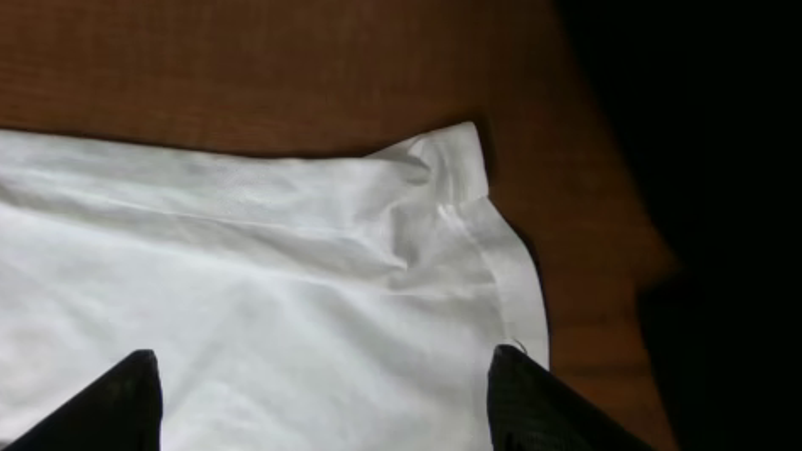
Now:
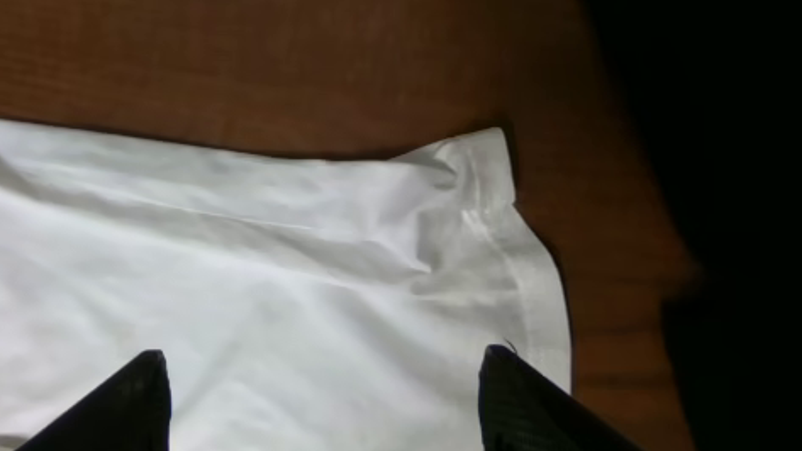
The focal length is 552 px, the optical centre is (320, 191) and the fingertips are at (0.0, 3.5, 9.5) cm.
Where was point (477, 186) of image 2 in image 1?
[450, 181]
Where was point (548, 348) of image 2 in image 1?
[526, 340]
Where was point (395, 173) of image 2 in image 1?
[370, 170]
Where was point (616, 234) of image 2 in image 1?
[590, 225]
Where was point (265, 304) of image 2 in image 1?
[244, 303]
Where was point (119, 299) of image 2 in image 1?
[101, 303]
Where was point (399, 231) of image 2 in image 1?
[375, 227]
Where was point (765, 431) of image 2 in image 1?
[742, 416]
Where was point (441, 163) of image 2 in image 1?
[415, 159]
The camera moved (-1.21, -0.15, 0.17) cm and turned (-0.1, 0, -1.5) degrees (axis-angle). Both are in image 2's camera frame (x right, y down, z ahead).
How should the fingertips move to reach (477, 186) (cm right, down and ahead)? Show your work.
Match in image 1: (450, 181)
Lens distortion: small
With the camera's turn undone = (450, 181) rotated by (0.1, 0, 1.5) degrees = (450, 183)
Disparity in x = 450 - 477 = -27 px
Pixels from centre = 450 - 320 = 130 px
Depth = (focal length * move right - pixels from centre * move ahead) / disparity = (552 * (-1.21) - 130 * 0.17) / (-27) = (-667.92 - 22.1) / (-27) = -690.02 / (-27) = 25.6 cm
Right of the camera = (x - centre x) * depth / focal length = (477 - 320) * 25.6 / 552 = 7.3 cm
Down from the camera = (y - centre y) * depth / focal length = (186 - 191) * 25.6 / 552 = -0.2 cm
From the fingertips = (right, down, depth) - fingertips = (7.3, -0.2, 25.6) - (0.0, 3.5, 9.5) = (7.3, -3.7, 16.1) cm
Is that point where the fingertips would close? no
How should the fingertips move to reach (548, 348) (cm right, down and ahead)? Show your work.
Match in image 1: (526, 340)
Lens distortion: small
With the camera's turn undone = (526, 340) rotated by (0.1, 0, 1.5) degrees = (522, 344)
Disparity in x = 522 - 548 = -26 px
Pixels from centre = 522 - 320 = 202 px
Depth = (focal length * move right - pixels from centre * move ahead) / disparity = (552 * (-1.21) - 202 * 0.17) / (-26) = (-667.92 - 34.34) / (-26) = -702.26 / (-26) = 27.0 cm
Right of the camera = (x - centre x) * depth / focal length = (548 - 320) * 27.0 / 552 = 11.2 cm
Down from the camera = (y - centre y) * depth / focal length = (348 - 191) * 27.0 / 552 = 7.7 cm
From the fingertips = (right, down, depth) - fingertips = (11.2, 7.7, 27.0) - (0.0, 3.5, 9.5) = (11.2, 4.2, 17.5) cm
Is that point where the fingertips would close? no
